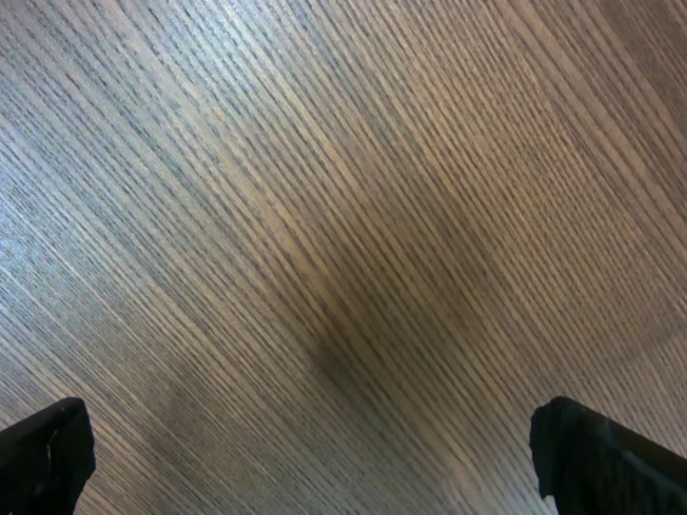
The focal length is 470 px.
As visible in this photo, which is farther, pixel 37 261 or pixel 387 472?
pixel 387 472

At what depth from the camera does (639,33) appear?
0.144 metres

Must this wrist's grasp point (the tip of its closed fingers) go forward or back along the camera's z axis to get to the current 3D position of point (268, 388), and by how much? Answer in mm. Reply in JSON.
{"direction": "forward", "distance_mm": 60}

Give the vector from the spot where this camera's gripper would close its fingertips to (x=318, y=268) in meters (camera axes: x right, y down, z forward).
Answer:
(-0.003, -0.031, 0.054)

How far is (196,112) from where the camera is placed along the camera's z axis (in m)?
0.137

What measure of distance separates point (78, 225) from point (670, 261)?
0.193m

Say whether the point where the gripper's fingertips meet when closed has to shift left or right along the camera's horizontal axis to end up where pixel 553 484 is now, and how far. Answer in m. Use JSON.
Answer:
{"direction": "right", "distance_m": 0.047}

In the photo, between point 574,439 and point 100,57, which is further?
point 100,57

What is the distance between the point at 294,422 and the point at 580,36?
0.501 feet

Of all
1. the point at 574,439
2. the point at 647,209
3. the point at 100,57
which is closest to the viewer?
the point at 574,439

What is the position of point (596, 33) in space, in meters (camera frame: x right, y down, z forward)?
(0.076, -0.068, 0.143)

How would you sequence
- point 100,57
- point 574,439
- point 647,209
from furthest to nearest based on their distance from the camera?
1. point 647,209
2. point 100,57
3. point 574,439

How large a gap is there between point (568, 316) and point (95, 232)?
157 millimetres

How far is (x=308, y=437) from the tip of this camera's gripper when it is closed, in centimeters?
7.1

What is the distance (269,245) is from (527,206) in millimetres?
83

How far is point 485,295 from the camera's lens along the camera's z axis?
15.6cm

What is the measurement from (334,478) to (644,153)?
0.492ft

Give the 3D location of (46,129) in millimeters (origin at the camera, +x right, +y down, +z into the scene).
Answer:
(-89, -38, 134)

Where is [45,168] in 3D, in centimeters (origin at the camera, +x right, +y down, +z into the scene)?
(-9.0, -2.7, 13.6)

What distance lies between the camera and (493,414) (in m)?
0.165

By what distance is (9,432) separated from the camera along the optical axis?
73 millimetres

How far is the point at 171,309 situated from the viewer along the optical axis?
0.147 meters

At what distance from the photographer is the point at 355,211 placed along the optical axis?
147 millimetres

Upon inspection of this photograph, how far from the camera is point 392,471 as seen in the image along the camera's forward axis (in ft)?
0.543

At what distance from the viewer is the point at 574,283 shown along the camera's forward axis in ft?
0.518

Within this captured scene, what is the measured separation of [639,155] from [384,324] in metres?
0.097

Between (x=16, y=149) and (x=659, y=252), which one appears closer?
(x=16, y=149)
